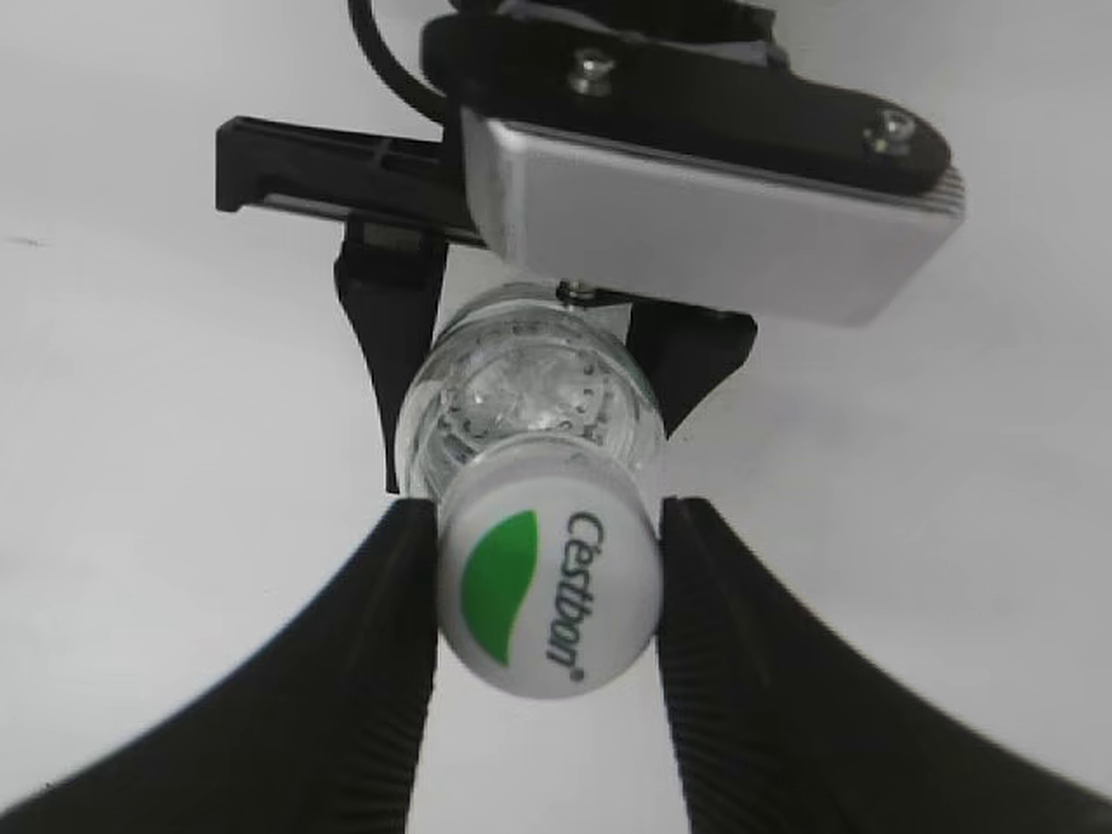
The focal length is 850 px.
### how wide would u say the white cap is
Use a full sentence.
The breadth of the white cap is about 29 mm.

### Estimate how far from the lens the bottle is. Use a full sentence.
In camera coordinates, the bottle has a depth of 120 mm.

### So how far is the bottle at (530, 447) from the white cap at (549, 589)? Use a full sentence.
distance from the bottle at (530, 447) to the white cap at (549, 589) is roughly 21 mm

